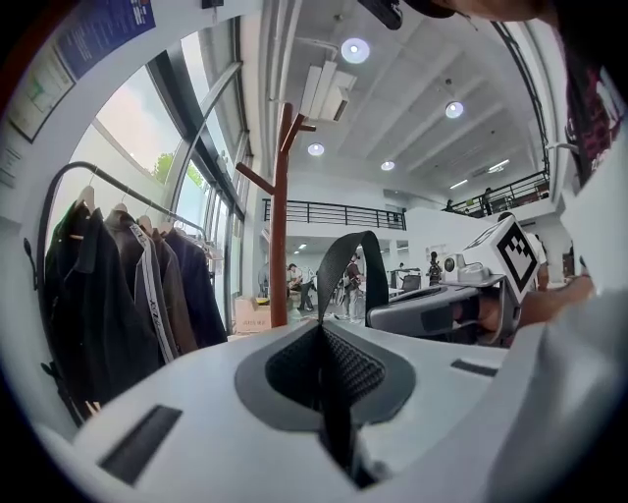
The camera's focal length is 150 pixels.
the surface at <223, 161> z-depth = 6 feet
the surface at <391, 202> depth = 19 feet
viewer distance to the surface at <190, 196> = 4 feet
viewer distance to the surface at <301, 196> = 16 feet
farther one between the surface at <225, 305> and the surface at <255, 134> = the surface at <255, 134>
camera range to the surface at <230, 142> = 8 feet
